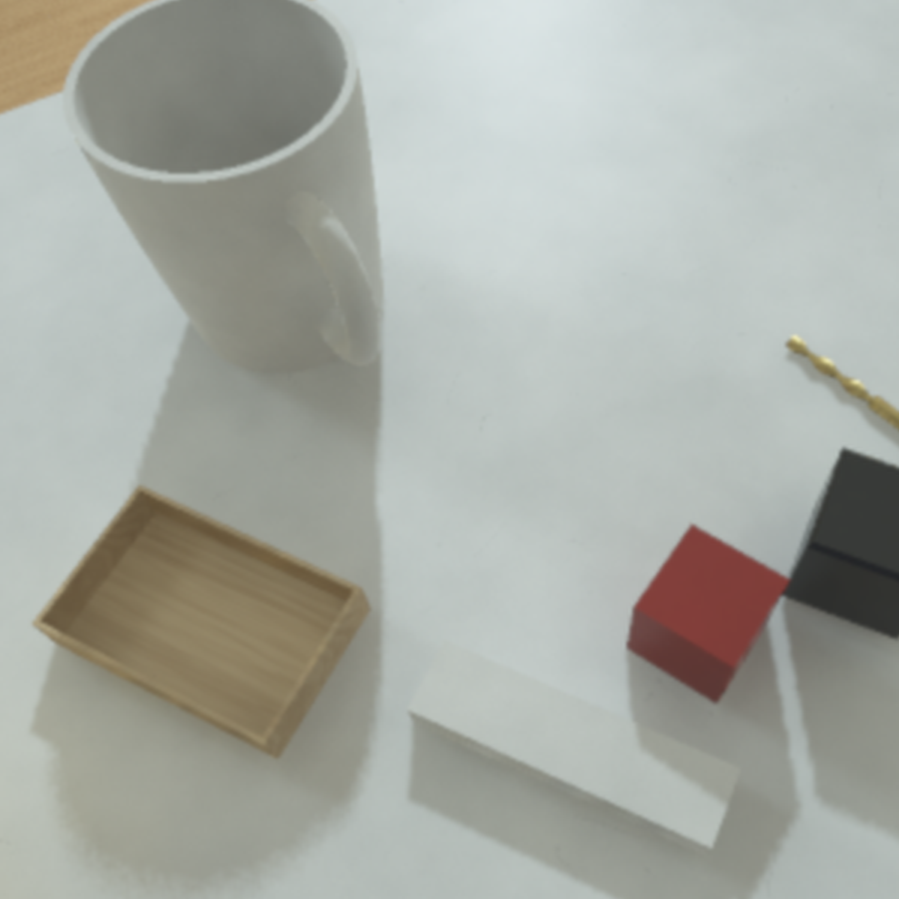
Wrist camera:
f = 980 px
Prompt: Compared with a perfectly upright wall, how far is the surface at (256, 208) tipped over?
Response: Approximately 2°.

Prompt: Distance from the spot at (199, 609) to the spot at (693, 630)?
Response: Approximately 14.1 centimetres.

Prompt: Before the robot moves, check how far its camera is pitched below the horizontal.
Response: Approximately 57°.

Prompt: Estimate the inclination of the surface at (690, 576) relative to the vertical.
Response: Approximately 90°.

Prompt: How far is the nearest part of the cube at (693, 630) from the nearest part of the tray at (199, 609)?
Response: Approximately 7.4 centimetres.

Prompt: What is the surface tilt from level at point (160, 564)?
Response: Approximately 0°.

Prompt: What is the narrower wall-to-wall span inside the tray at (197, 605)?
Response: Approximately 4.6 centimetres.

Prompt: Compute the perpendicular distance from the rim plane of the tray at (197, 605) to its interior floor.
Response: Approximately 1.3 centimetres.

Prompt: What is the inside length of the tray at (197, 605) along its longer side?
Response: Approximately 7.3 centimetres.

